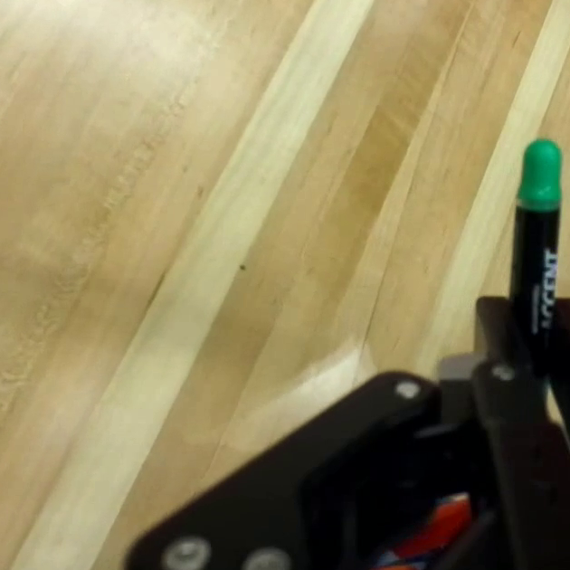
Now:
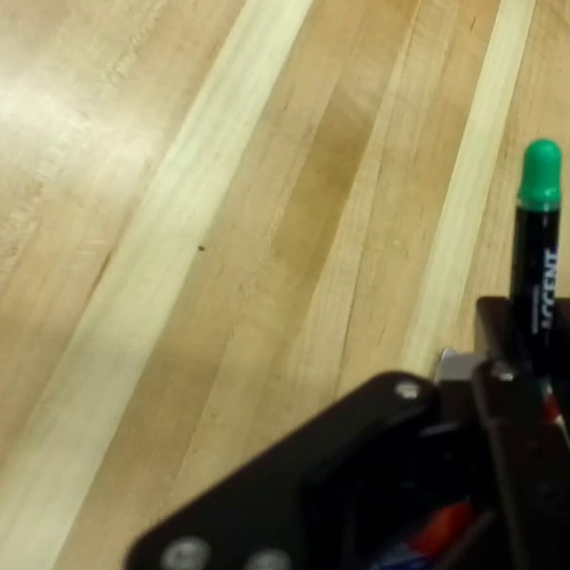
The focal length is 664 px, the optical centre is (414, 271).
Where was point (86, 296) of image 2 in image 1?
[142, 311]
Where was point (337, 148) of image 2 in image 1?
[372, 169]
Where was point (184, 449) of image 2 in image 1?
[216, 443]
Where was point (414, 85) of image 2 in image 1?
[452, 104]
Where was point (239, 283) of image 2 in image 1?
[273, 298]
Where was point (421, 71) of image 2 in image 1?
[459, 89]
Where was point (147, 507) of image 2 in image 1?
[183, 491]
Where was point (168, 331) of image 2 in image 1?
[210, 342]
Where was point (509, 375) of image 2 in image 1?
on the gripper
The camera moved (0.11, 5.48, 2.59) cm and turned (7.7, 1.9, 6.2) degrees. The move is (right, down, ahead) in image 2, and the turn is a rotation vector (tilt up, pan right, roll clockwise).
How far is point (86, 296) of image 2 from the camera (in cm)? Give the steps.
Match in image 1: (142, 311)
Lens distortion: small
Corrected for the turn = (142, 311) rotated by (-7.7, -1.9, -6.2) degrees = (121, 435)
Shift in y = 435 - 296 = 139 px
Pixels from centre = 435 - 271 = 164 px
Depth = (focal length × move down - pixels from centre × move ahead) / shift = (664 × 5.48 - 164 × 2.59) / 139 = (3638.72 - 424.76) / 139 = 3213.96 / 139 = 23.1 cm
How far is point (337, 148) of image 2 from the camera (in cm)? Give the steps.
Match in image 1: (372, 169)
Lens distortion: small
Corrected for the turn = (372, 169) rotated by (-7.7, -1.9, -6.2) degrees = (345, 265)
Shift in y = 265 - 148 = 117 px
Pixels from centre = 265 - 271 = -6 px
Depth = (focal length × move down - pixels from centre × move ahead) / shift = (664 × 5.48 - (-6) × 2.59) / 117 = (3638.72 - (-15.54)) / 117 = 3654.26 / 117 = 31.2 cm
